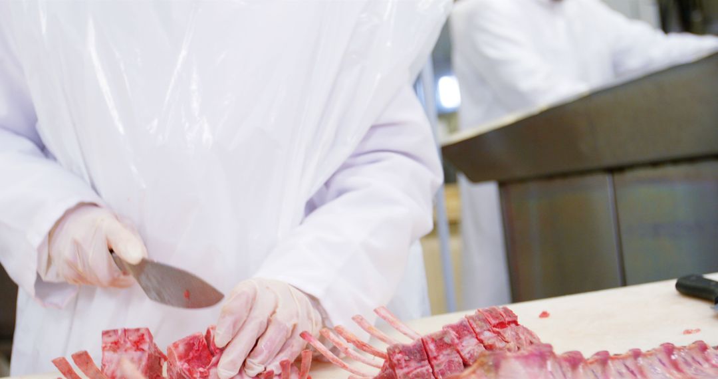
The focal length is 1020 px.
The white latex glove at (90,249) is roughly 0.1 metres across.
